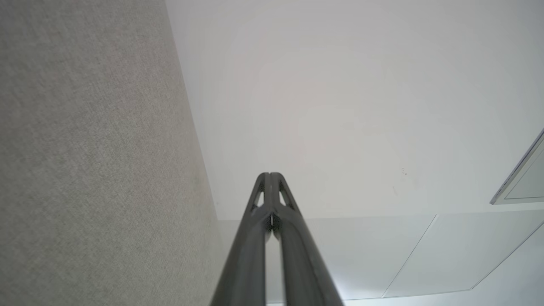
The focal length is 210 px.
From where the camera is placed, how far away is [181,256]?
32.1 centimetres

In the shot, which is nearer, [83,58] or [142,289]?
[83,58]

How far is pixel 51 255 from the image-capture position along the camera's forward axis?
133 mm

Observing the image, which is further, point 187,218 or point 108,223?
point 187,218

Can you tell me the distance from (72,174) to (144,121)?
100mm

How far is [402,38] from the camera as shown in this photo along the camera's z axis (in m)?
0.44

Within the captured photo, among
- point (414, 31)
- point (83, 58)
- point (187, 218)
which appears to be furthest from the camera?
point (414, 31)

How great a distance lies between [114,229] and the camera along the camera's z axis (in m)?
0.19

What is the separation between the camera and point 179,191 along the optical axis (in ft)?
1.05

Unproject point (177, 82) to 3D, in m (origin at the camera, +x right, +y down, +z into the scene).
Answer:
(-0.151, -0.103, 0.342)

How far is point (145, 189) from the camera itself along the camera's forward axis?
0.23 meters

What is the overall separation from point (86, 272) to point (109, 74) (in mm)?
167

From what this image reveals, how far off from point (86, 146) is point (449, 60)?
2.112 ft

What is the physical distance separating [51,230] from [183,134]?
23.1 cm

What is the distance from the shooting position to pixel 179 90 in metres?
0.35

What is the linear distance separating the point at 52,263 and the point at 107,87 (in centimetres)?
14.2

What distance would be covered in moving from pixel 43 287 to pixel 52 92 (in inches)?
5.14

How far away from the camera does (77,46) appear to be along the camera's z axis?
0.15m

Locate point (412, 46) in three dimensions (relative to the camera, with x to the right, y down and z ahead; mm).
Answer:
(309, -213, 444)

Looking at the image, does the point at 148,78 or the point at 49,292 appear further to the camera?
the point at 148,78

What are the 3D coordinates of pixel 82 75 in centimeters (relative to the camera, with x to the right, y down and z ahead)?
(-14.6, -5.5, 15.9)

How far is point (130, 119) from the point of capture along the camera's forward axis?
0.700 ft

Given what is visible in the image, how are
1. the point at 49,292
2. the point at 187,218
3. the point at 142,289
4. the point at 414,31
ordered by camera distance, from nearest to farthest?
the point at 49,292, the point at 142,289, the point at 187,218, the point at 414,31
